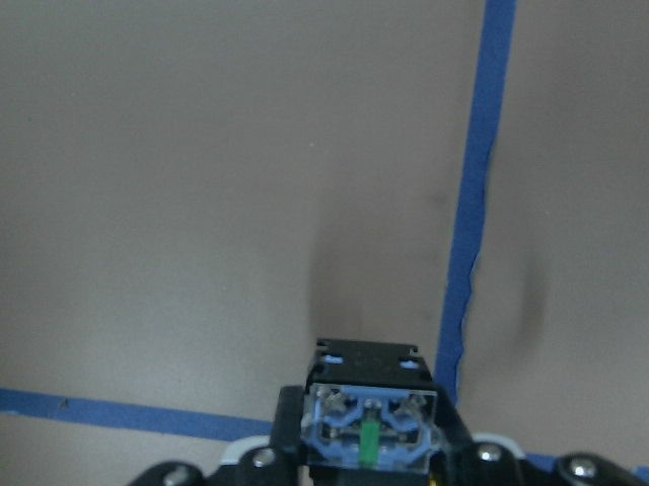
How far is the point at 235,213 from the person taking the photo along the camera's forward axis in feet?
0.536

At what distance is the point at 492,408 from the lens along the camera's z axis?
165mm

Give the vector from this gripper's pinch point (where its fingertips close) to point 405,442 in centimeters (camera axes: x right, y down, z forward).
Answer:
(0.9, -0.4, -3.3)

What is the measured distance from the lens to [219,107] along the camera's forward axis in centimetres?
16.0

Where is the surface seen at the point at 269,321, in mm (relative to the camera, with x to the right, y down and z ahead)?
(-20, 27, 167)

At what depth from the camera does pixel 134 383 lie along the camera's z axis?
0.173m

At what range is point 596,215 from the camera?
15.6 centimetres

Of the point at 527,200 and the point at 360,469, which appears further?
the point at 527,200

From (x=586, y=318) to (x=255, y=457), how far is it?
119 mm

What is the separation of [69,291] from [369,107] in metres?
0.125

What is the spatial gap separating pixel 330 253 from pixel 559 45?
10.1 cm

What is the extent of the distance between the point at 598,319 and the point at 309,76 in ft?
0.419

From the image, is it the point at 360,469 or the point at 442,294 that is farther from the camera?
the point at 442,294

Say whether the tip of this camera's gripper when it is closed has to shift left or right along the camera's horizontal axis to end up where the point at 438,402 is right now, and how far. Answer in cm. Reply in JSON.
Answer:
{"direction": "right", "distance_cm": 2.1}

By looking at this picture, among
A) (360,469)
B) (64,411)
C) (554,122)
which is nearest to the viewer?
(360,469)

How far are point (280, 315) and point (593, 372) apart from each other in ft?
0.361

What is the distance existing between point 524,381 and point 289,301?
0.284 ft

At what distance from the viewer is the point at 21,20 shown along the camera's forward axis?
0.529 ft

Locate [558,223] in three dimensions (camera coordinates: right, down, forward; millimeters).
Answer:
(78, -7, 157)

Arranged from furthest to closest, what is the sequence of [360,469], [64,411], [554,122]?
[64,411] > [554,122] > [360,469]

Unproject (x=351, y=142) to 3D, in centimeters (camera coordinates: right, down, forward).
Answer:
(0.9, -3.5, 15.8)

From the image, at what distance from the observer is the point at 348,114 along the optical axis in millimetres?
157

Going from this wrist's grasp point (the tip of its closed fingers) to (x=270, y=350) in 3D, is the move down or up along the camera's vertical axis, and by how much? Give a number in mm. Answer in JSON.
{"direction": "up", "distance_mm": 20}

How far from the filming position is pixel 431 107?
6.12 inches

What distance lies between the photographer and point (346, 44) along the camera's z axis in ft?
0.509

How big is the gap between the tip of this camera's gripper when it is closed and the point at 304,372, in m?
0.024
